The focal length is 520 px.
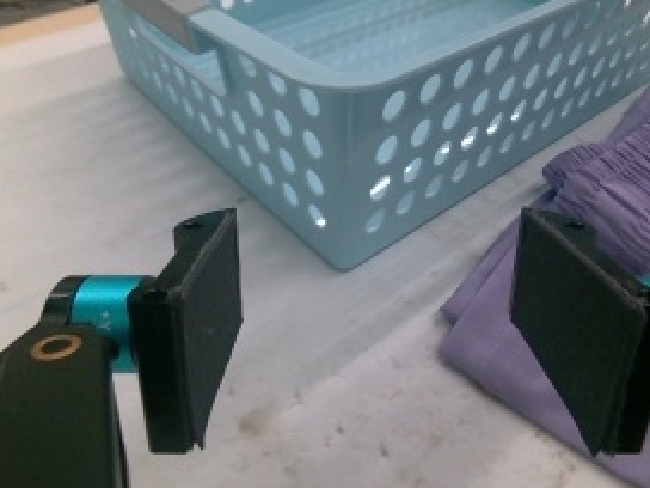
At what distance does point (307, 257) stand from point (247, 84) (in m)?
0.068

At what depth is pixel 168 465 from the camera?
14.6cm

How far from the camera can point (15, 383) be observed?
2.42 inches

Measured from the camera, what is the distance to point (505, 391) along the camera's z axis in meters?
0.158

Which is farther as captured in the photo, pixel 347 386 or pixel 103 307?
pixel 347 386

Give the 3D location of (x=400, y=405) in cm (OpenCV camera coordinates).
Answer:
(2.3, 5.0, 16.0)

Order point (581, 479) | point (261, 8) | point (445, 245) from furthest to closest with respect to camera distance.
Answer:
point (261, 8), point (445, 245), point (581, 479)

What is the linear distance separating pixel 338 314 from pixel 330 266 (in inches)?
0.88

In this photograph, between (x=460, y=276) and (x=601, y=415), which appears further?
(x=460, y=276)

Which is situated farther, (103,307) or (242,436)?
(242,436)

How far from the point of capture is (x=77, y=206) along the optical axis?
21.9cm

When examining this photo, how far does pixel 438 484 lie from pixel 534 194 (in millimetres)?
138

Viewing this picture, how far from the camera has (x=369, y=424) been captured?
6.11 inches

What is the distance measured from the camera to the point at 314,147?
16.0 cm

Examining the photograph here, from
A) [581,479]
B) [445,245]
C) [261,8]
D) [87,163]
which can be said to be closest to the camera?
[581,479]

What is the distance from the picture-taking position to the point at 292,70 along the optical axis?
5.41 inches

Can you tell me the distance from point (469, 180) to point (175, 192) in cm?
12.5

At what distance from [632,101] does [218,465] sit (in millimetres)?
284

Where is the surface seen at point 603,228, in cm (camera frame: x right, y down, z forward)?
(9.4, -0.5, 17.2)

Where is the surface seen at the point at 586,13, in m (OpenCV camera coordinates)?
(0.098, -0.086, 0.190)

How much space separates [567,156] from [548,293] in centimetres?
12.6

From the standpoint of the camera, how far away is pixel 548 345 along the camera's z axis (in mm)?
95

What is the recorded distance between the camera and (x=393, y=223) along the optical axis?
0.193 metres
